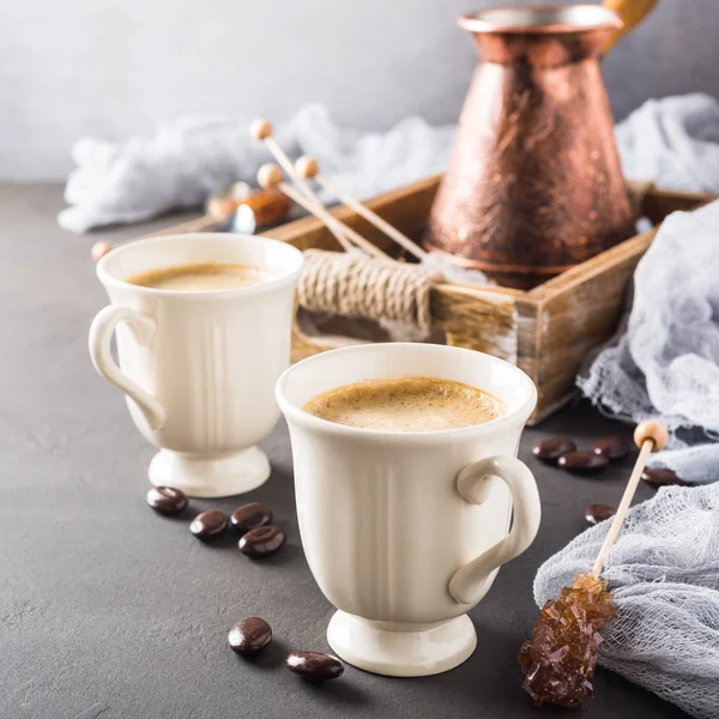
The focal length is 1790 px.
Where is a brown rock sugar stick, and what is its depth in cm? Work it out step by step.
Pixel: (579, 611)
Edge pixels: (543, 702), (656, 424)
Size in pixels = sqrt((656 - 543)^2 + (702 - 424)^2) = 300 px
Actual size: about 9.2 cm
Distance = focal length * actual size / size in pixels = 1790 * 9.2 / 300 = 54.9 cm
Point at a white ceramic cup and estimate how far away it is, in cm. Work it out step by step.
Pixel: (409, 506)
Edge pixels: (409, 345), (409, 674)
Size in pixels = 674 - 345 = 329 px
Actual size: about 10.1 cm
Distance = focal length * actual size / size in pixels = 1790 * 10.1 / 329 = 55.0 cm
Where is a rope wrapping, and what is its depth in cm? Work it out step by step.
Pixel: (367, 288)
Edge pixels: (300, 277), (429, 297)
Size in pixels = sqrt((429 - 300)^2 + (297 - 277)^2) = 131 px
Actual size: about 5.7 cm
Distance = focal length * actual size / size in pixels = 1790 * 5.7 / 131 = 77.9 cm
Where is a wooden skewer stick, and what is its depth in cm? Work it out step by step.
Pixel: (646, 447)
Edge pixels: (596, 576), (656, 422)
Size in pixels = sqrt((656 - 596)^2 + (576 - 422)^2) = 165 px
Actual size: about 5.3 cm
Distance = focal length * actual size / size in pixels = 1790 * 5.3 / 165 = 57.5 cm
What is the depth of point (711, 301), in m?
0.767
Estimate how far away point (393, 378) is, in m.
0.595
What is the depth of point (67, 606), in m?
0.608
